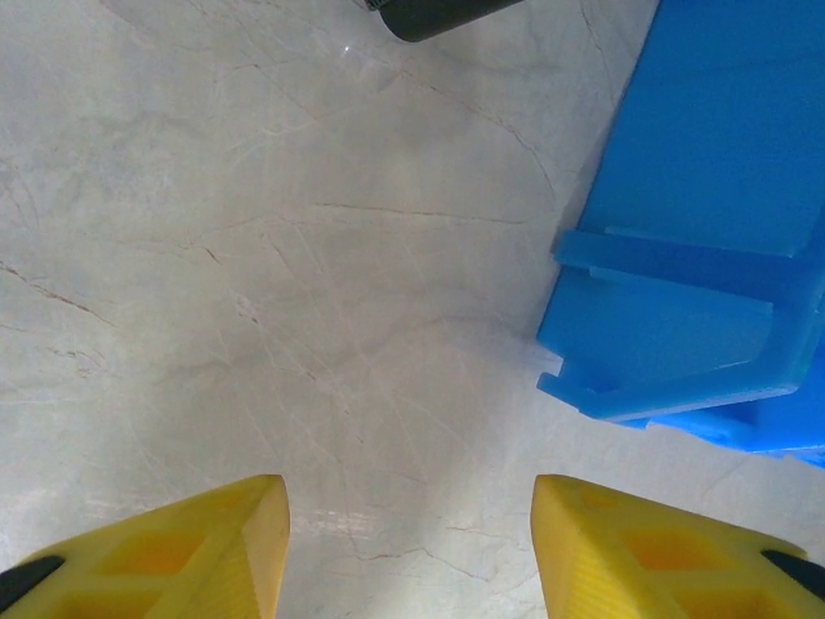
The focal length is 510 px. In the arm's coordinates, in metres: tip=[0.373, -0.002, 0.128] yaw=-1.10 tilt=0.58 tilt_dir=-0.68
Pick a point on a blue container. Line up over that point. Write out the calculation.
Blue container: at (686, 306)
Going straight down, the gripper lands at: (253, 351)
Offset right in the image ≈ 0.137 m
Offset up in the image ≈ 0.015 m
Image right, in the arm's axes = (cos(yaw), sin(yaw)) = (cos(-1.10), sin(-1.10)) = (0.454, -0.891)
Image up, in the arm's axes = (-sin(yaw), cos(yaw)) = (0.891, 0.454)
Move = offset right * image right + offset up * image up = 0.137 * (0.454, -0.891) + 0.015 * (0.891, 0.454) = (0.076, -0.115) m
New position = tip + move = (0.373, -0.002) + (0.076, -0.115) = (0.449, -0.117) m
Length of the move = sqrt(0.076^2 + (-0.115)^2) = 0.138 m
Already lined up (within 0.02 m)? 0.138 >= 0.02, so no
